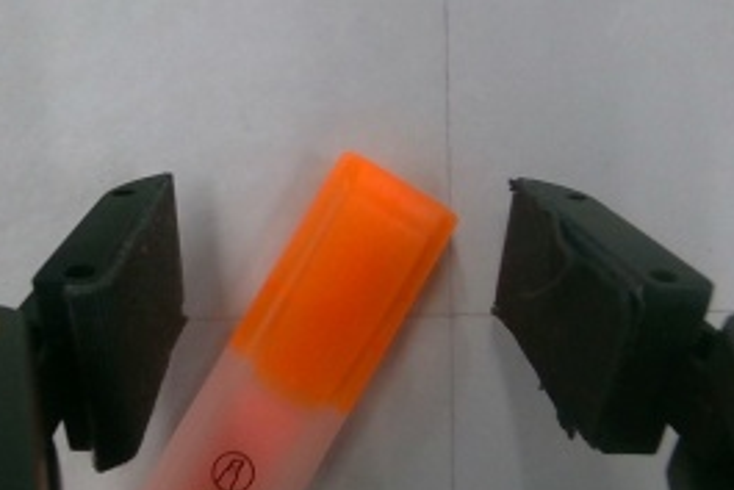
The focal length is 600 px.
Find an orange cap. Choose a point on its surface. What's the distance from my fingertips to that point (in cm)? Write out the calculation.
Where the fingertips would meet: at (328, 253), depth ≈ 10.8 cm
Orange cap: at (319, 325), depth ≈ 9.9 cm
Forward = object depth − fingertip depth = 9.9 − 10.8 = -0.9 cm
Right of the fingertips ≈ -0.2 cm
Down from the fingertips ≈ 1.2 cm
Straight-line distance = √(forward² + right² + down²) = √((-0.9)² + (-0.2)² + 1.2²) = 1.5 cm
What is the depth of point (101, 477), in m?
0.11
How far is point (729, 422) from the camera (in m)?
0.07
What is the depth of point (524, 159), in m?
0.11
